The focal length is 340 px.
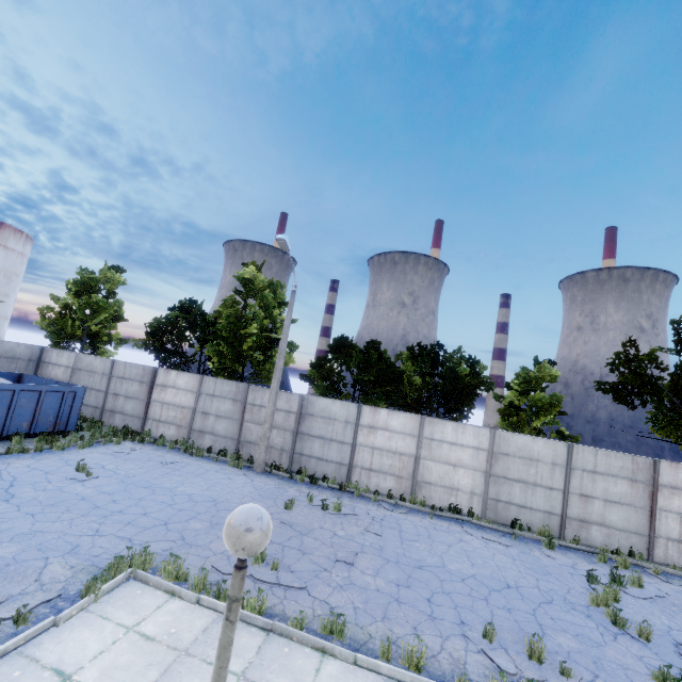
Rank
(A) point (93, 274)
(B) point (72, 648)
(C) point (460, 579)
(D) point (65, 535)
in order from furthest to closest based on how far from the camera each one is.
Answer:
(A) point (93, 274) > (C) point (460, 579) > (D) point (65, 535) > (B) point (72, 648)

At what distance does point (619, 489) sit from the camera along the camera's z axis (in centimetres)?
1312

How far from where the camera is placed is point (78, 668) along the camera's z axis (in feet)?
15.3

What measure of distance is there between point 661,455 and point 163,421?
3575 inches

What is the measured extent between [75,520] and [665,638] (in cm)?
1421

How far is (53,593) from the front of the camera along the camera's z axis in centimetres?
593

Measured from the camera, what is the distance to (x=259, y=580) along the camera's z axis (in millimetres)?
7309

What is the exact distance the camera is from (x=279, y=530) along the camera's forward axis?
32.7 ft

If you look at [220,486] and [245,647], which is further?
[220,486]

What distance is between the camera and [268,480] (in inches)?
571

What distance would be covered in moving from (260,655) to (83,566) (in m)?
4.16

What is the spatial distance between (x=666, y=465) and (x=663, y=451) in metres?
78.4

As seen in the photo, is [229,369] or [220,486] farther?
[229,369]

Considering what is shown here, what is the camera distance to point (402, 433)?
50.6 feet

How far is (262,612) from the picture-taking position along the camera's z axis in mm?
6246

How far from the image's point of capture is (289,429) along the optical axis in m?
16.5

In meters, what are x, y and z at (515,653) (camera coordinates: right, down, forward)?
(3.30, 5.92, 6.45)

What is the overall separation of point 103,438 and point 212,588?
12.1m

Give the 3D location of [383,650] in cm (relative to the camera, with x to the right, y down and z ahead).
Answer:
(72, 527, 581)

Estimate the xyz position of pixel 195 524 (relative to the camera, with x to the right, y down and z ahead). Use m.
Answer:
(-4.00, 5.06, 9.38)

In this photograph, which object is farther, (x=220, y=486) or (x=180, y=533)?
(x=220, y=486)

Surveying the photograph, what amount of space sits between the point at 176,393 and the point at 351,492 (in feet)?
35.1

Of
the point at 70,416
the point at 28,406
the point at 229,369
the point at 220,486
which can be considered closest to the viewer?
the point at 220,486
